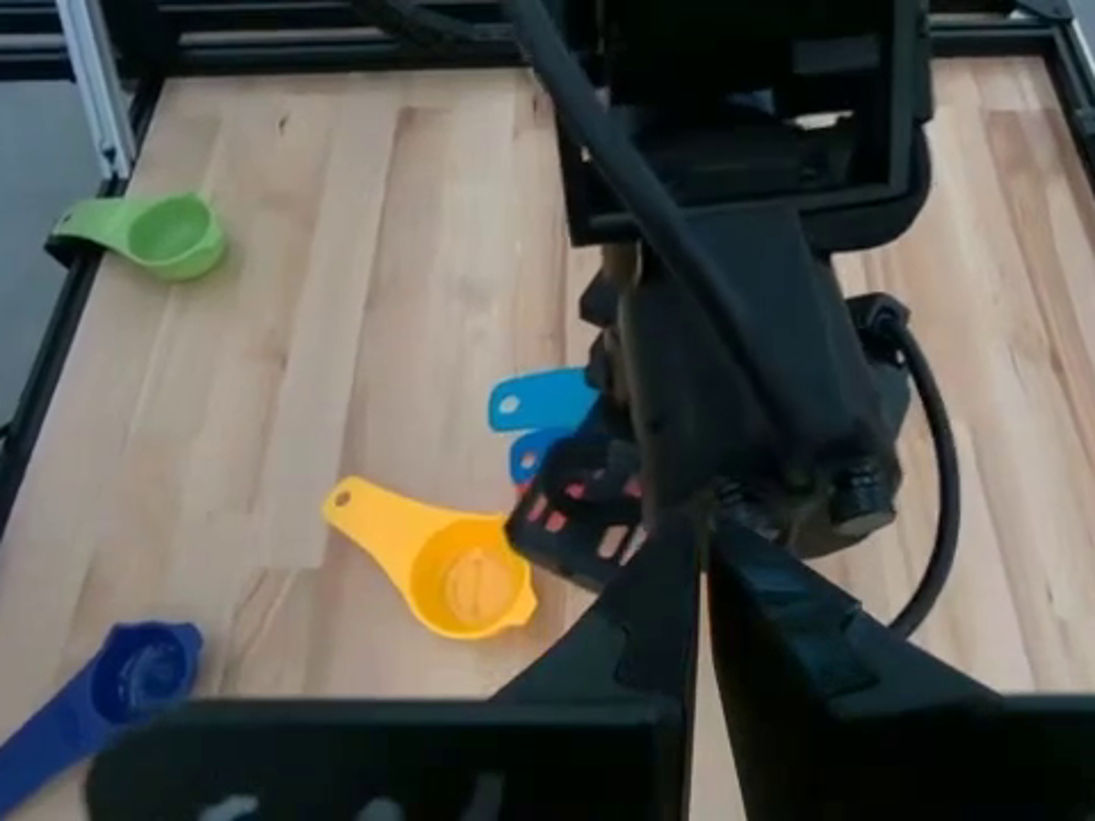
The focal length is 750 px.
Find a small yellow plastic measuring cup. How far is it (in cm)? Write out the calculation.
Position in the image: (452, 566)
Edges: (415, 614), (442, 508)
Span in the image = sqrt((442 - 415)^2 + (614 - 508)^2) = 109 px
Real span: about 5.7 cm
Distance from the camera = focal length * real span / span in the image = 750 * 5.7 / 109 = 39.2 cm
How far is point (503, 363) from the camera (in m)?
0.485
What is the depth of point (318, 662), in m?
0.405
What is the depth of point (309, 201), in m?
0.544
